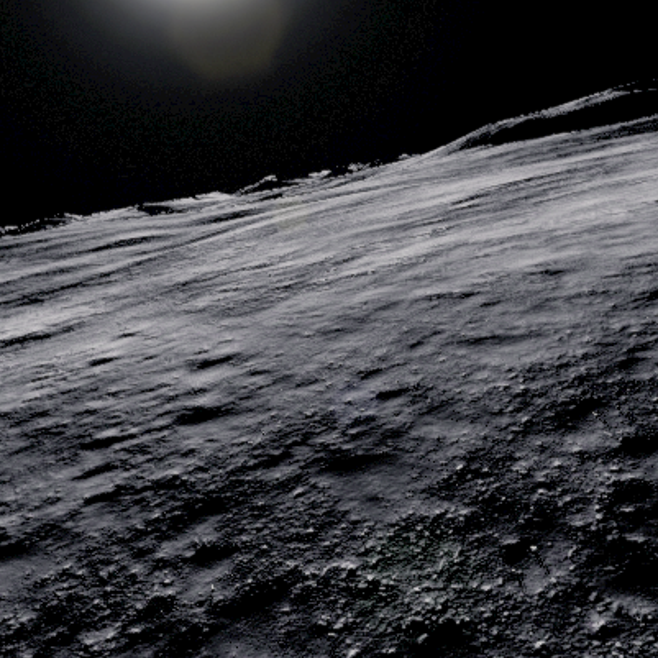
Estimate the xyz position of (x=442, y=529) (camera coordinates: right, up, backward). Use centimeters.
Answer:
(137, -241, -658)

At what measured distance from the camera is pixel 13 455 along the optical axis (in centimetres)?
1191

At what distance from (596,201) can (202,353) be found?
53.7 feet

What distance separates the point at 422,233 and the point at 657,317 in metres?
14.8

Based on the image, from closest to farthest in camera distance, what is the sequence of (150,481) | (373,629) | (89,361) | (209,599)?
1. (373,629)
2. (209,599)
3. (150,481)
4. (89,361)

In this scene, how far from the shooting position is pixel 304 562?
6.69m

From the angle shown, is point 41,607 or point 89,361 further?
point 89,361

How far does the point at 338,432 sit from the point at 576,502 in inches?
152

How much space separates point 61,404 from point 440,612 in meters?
12.1

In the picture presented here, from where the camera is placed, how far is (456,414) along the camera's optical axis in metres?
8.61

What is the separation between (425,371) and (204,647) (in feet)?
19.6

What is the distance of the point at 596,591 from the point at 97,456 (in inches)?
356

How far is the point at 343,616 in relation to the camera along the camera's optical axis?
19.2 feet

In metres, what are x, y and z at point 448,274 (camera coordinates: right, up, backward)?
(3.55, 1.65, -15.65)

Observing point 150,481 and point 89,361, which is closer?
point 150,481

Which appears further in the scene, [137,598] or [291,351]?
[291,351]

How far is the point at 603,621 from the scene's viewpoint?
16.7 feet

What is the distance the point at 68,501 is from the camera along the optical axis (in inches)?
371

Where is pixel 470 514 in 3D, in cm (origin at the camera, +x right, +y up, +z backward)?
(173, -226, -667)

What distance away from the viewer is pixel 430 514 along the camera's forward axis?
6843 millimetres

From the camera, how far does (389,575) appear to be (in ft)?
20.3

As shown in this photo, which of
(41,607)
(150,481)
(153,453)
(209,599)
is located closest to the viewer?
(209,599)

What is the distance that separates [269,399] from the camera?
36.1ft
